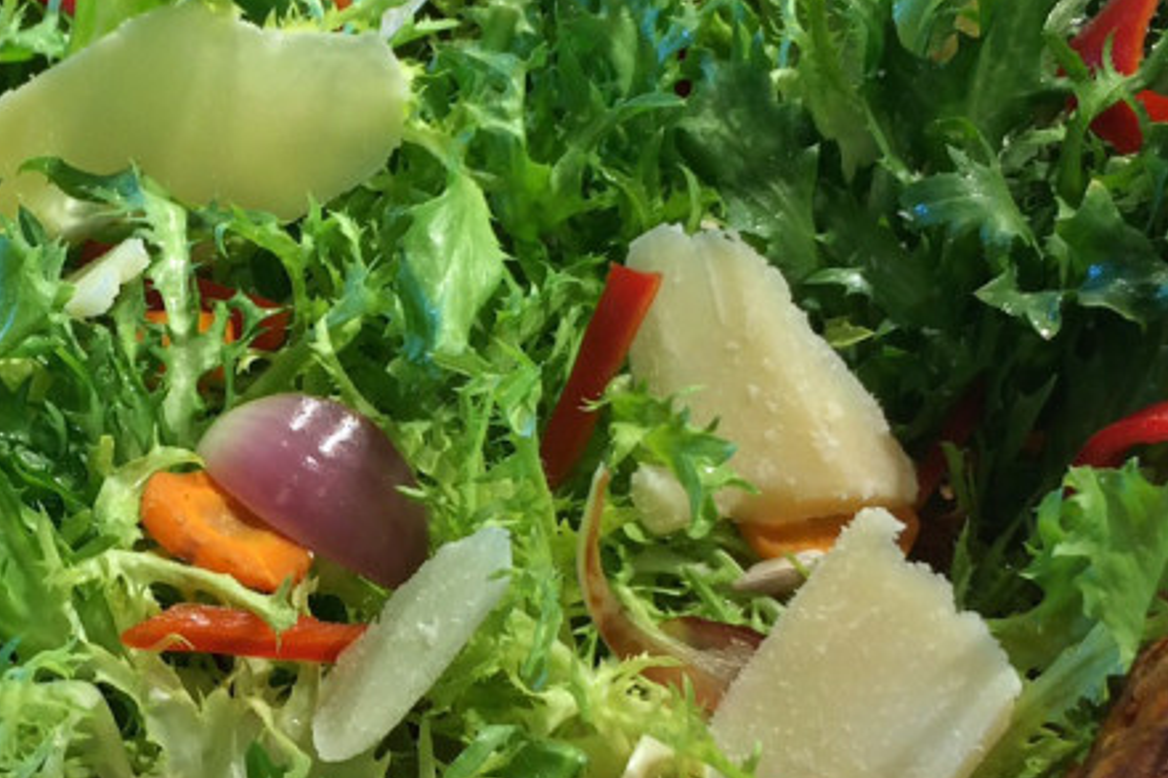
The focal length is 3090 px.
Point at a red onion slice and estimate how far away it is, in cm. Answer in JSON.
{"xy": [322, 481], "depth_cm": 38.3}
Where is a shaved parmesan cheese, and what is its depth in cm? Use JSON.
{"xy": [208, 110], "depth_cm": 40.5}
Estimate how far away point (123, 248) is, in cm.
40.3
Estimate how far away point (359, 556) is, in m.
0.38
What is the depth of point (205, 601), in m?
0.38
